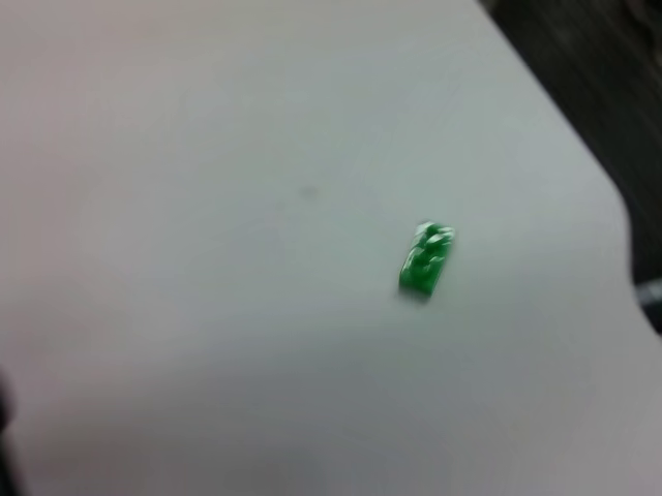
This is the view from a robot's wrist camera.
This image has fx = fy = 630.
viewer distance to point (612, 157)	122.9 cm.
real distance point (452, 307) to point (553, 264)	5.0 cm.
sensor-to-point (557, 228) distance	28.8 cm.
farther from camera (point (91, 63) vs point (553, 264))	Point (91, 63).
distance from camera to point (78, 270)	30.1 cm.
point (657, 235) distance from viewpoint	114.7 cm.
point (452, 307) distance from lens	27.6 cm.
